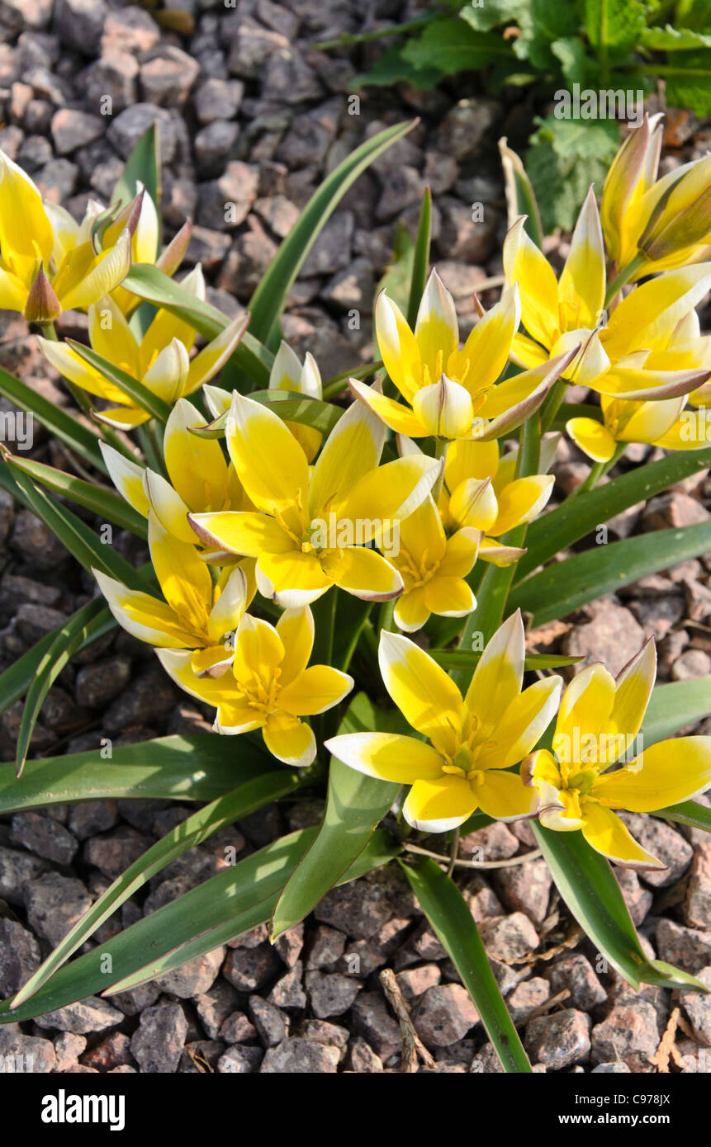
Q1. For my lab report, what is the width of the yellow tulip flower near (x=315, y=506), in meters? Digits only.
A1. 0.050

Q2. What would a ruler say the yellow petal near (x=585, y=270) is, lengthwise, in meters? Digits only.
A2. 0.036

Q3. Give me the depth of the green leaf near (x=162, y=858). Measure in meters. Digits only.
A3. 0.378

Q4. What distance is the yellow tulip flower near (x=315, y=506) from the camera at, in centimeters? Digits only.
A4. 36.6

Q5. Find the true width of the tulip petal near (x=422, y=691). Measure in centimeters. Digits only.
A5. 1.4

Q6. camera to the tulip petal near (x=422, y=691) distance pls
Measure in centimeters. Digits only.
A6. 36.3

